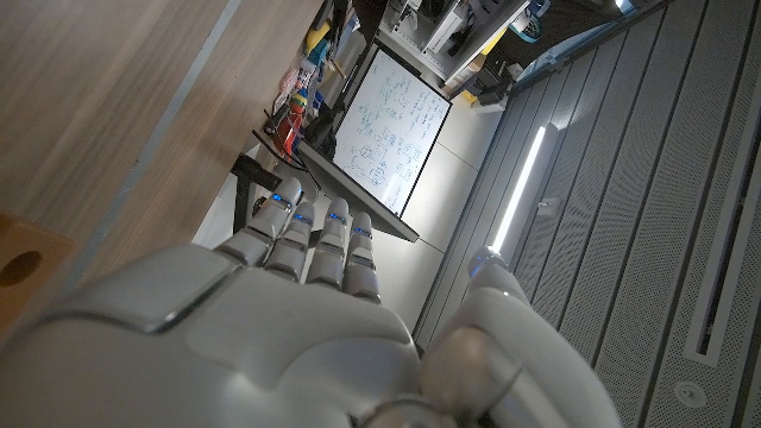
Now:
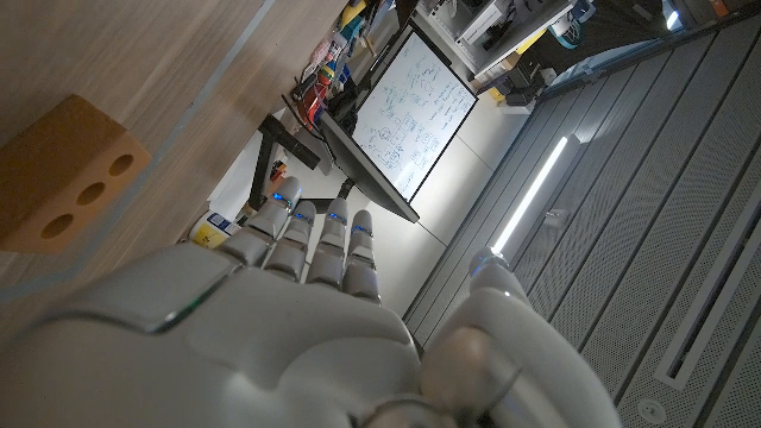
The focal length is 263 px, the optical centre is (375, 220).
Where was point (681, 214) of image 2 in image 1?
[672, 184]
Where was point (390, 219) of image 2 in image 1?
[384, 236]
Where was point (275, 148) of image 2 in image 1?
[253, 188]
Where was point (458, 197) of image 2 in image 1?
[448, 202]
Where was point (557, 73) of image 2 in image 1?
[522, 67]
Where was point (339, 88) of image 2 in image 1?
[314, 115]
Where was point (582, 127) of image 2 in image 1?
[556, 115]
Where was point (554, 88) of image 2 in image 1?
[523, 82]
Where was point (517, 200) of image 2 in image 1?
[507, 195]
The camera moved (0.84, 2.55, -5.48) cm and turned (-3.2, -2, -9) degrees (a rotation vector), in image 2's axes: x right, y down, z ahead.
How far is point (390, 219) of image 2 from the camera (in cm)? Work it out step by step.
Same point in image 1: (384, 236)
Lens distortion: small
Corrected for the turn = (384, 236) rotated by (3.2, 2, 9) degrees = (392, 223)
Disparity in y = 223 - 219 = 4 px, too small to triangulate
Depth by eye ≈ 243.8 cm
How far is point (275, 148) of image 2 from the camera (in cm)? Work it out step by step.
Same point in image 1: (253, 188)
Lens distortion: small
Corrected for the turn = (253, 188) rotated by (3.2, 2, 9) degrees = (270, 156)
Disparity in y = 156 - 148 = 8 px, too small to triangulate
Depth by eye ≈ 66.3 cm
